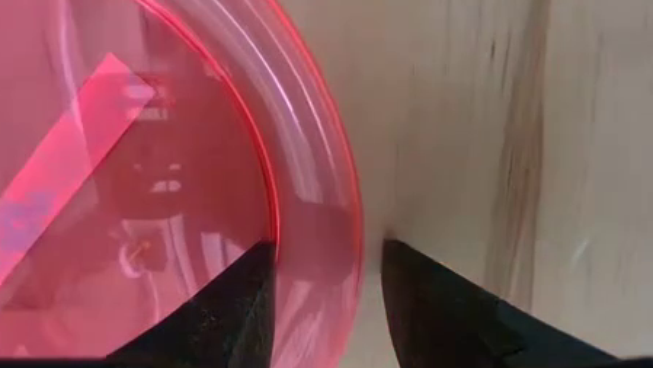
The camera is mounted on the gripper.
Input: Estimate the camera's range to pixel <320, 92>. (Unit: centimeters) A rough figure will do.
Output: 9 cm
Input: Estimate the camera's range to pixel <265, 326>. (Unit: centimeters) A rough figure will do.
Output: 8 cm
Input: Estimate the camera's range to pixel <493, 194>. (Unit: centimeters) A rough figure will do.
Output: 10 cm
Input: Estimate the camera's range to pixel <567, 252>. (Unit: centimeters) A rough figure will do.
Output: 11 cm
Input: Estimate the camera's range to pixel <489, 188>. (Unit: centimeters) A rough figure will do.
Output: 10 cm
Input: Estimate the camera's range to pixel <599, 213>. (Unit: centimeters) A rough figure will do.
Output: 10 cm
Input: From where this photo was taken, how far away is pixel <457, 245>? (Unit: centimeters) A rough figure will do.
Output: 10 cm
